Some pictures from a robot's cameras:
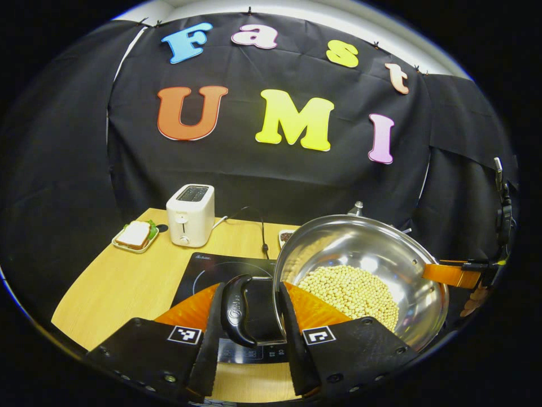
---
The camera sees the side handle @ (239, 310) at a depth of 4.0 inches.
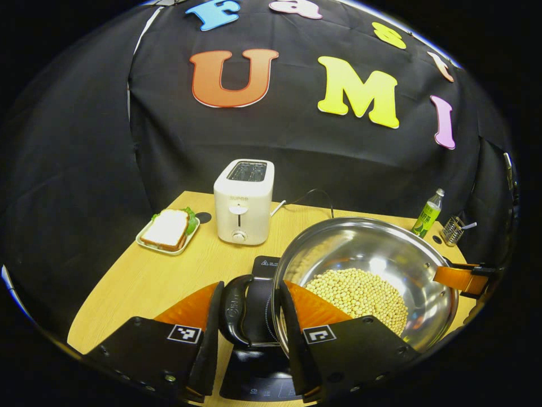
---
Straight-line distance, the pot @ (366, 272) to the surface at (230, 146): 22.0 inches.
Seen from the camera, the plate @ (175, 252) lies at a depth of 13.0 inches.
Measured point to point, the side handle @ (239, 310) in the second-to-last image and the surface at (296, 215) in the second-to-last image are 30.7 inches apart.
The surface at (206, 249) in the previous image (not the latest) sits 20.4 inches from the camera.
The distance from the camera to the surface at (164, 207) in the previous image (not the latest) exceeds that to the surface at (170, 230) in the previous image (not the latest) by 10.7 inches.
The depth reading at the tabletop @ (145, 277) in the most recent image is 10.6 inches.
